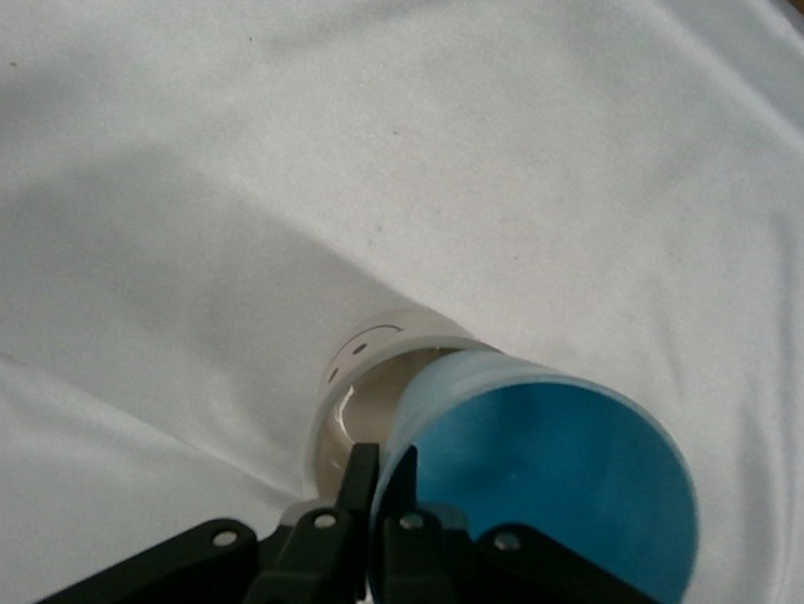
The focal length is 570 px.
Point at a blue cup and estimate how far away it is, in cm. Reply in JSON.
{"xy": [524, 442], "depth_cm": 21.9}
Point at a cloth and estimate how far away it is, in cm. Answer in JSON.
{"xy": [235, 138], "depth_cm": 26.5}
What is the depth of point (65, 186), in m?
0.258
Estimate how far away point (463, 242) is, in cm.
28.5
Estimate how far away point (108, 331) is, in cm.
26.9
